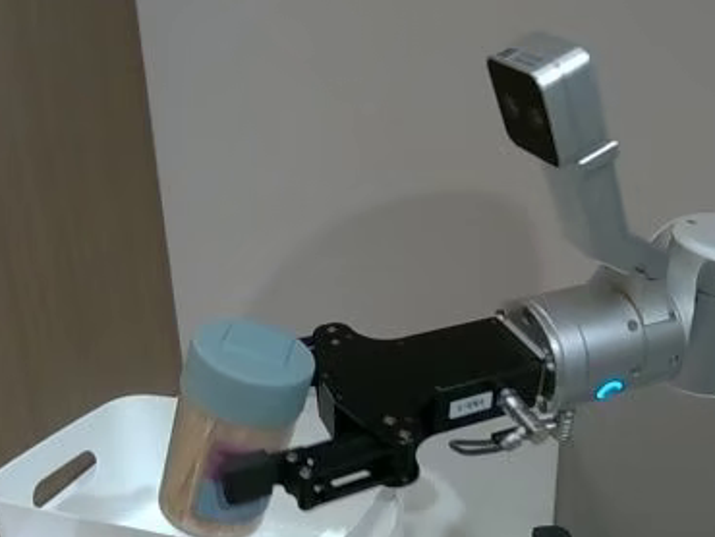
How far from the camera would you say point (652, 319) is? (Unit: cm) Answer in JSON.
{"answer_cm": 35.3}

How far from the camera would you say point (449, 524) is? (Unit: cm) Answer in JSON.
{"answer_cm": 69.6}

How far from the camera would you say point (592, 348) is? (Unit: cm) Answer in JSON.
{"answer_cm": 34.4}

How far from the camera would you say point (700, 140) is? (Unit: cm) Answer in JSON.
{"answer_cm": 74.1}

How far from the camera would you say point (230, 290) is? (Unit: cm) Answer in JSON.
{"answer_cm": 94.4}

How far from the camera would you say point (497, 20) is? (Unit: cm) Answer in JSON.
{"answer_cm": 76.5}

